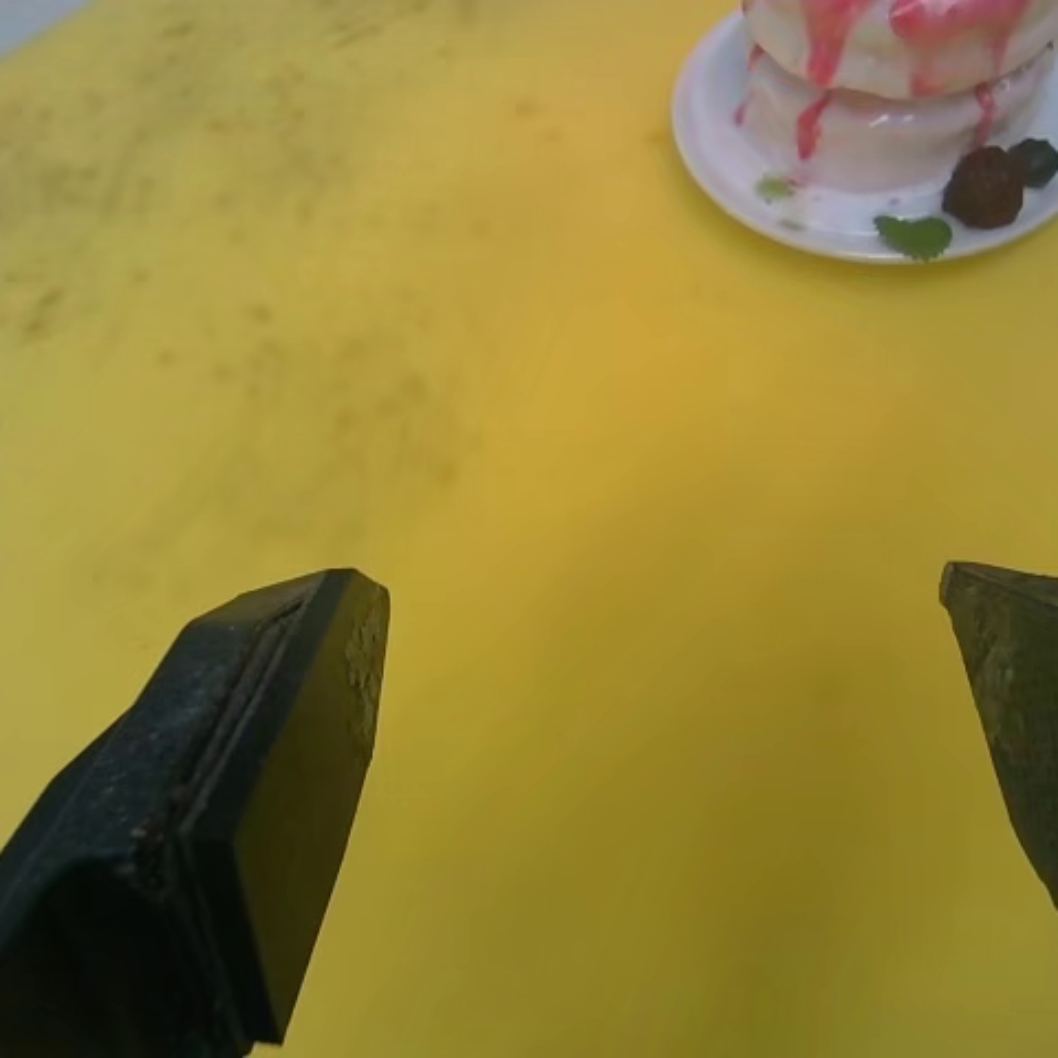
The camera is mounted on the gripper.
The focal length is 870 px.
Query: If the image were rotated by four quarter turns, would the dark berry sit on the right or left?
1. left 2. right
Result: 2
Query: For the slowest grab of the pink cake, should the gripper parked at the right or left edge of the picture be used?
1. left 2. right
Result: 1
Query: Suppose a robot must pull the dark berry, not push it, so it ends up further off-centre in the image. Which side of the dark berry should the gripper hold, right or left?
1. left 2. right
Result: 2
